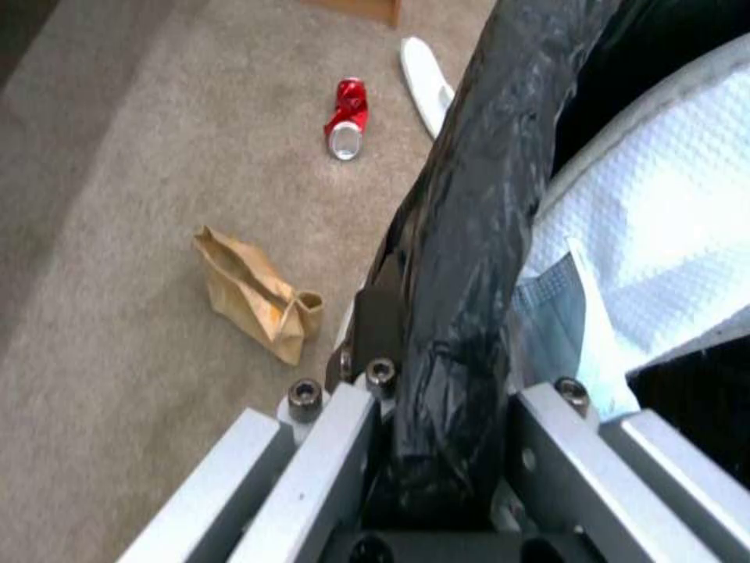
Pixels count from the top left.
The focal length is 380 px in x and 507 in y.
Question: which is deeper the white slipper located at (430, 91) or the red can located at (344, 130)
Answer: the white slipper

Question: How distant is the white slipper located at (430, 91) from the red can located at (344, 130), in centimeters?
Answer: 19.5 cm

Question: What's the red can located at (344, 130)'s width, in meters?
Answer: 0.059 m

